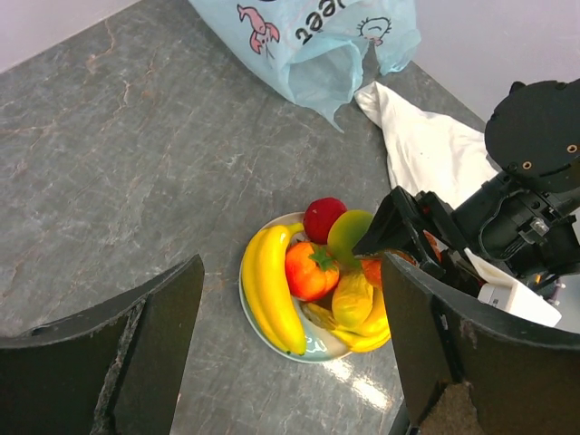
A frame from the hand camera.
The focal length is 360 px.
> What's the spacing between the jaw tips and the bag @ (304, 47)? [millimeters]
442
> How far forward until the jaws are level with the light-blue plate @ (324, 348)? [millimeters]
86
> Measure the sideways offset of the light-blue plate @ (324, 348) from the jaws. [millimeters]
41 to the right
